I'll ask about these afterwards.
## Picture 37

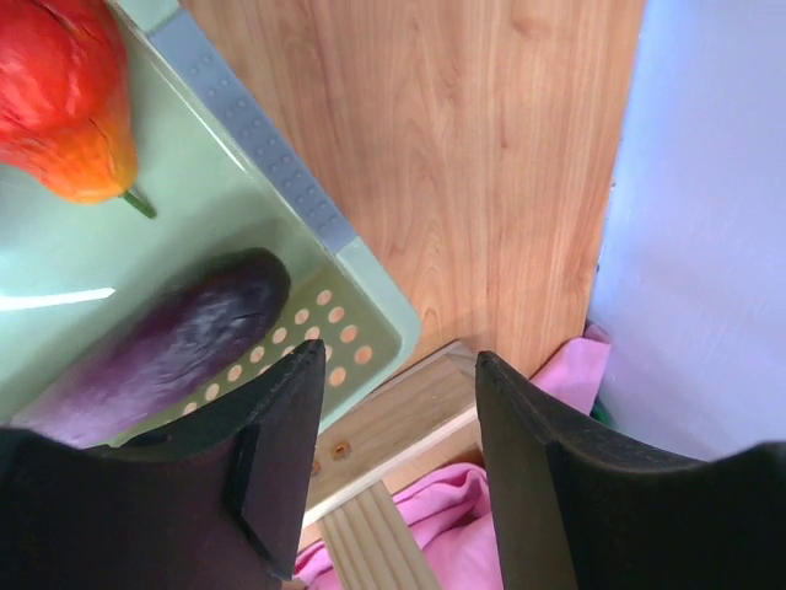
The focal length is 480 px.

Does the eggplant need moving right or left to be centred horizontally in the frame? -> right
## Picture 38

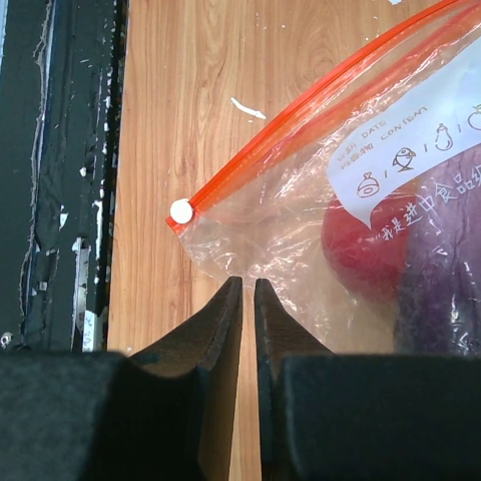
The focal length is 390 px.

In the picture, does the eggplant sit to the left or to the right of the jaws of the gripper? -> right
